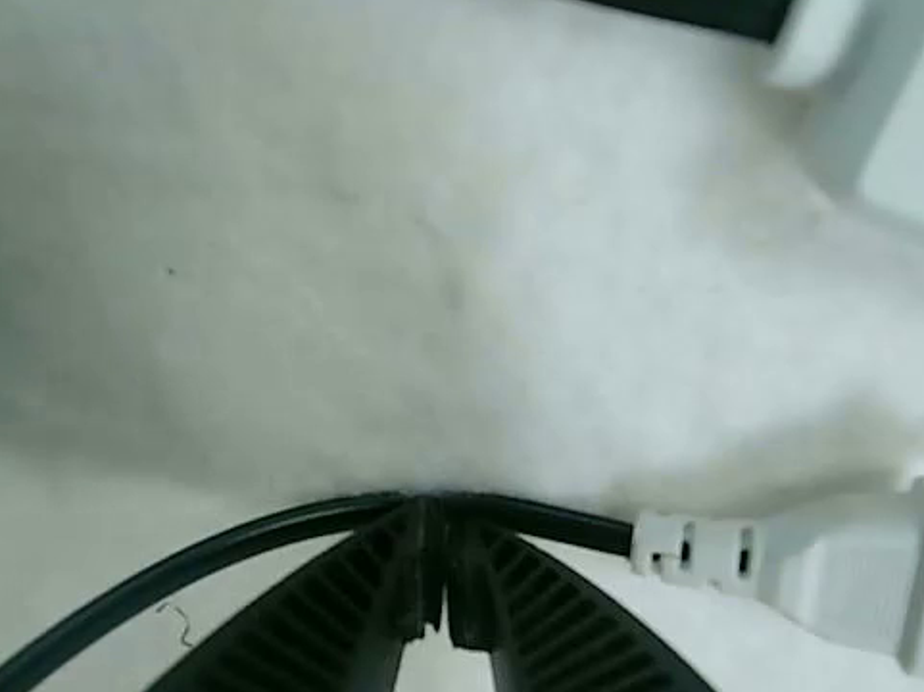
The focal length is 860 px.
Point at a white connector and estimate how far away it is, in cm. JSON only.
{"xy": [857, 566], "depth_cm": 12.9}
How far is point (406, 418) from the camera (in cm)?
14.0
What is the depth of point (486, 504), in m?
0.147
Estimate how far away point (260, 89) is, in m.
0.115
